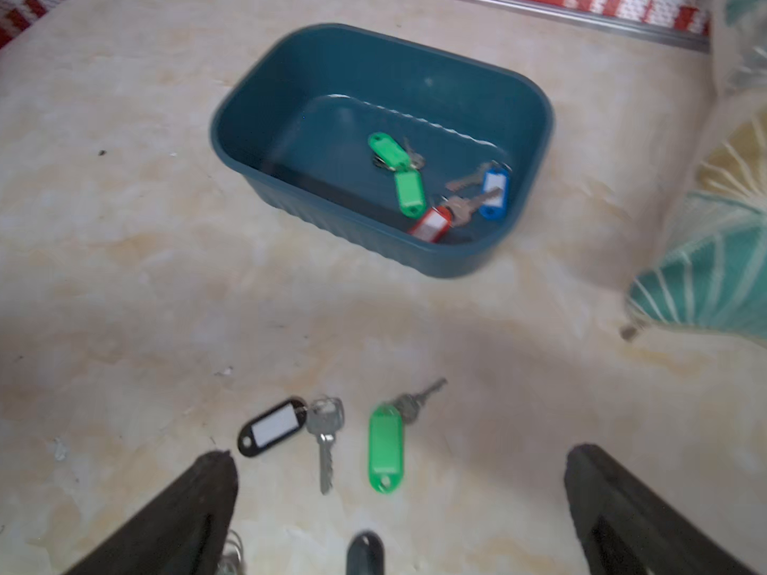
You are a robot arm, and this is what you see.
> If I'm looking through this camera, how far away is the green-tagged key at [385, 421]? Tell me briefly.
Depth: 23.9 cm.
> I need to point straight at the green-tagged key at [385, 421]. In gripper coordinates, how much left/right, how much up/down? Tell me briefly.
Move 1.0 cm left and 10.1 cm down.
